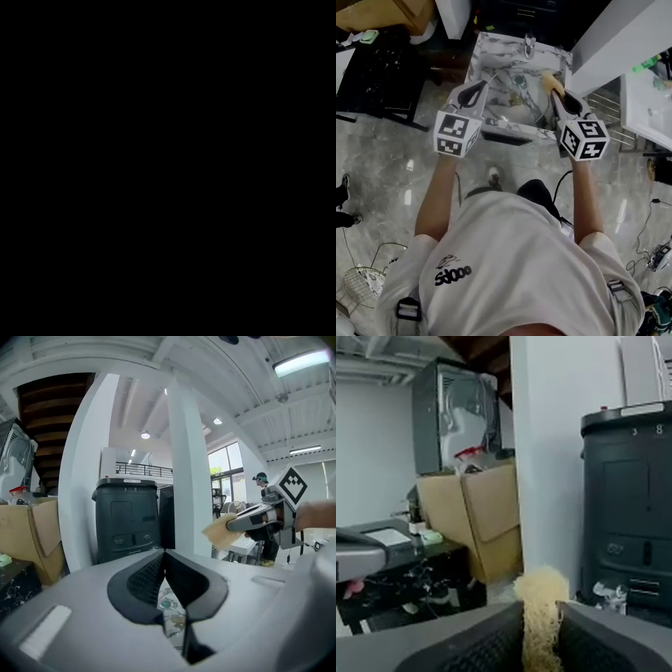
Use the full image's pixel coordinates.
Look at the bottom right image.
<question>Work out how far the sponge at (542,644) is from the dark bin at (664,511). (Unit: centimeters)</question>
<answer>68.9 cm</answer>
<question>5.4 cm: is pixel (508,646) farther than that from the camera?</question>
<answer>yes</answer>
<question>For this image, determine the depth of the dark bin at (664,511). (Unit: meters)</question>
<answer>0.591 m</answer>
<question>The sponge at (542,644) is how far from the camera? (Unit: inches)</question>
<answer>3.7 in</answer>
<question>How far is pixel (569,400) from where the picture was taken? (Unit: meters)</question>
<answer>1.006 m</answer>
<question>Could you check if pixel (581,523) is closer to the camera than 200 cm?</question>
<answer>yes</answer>
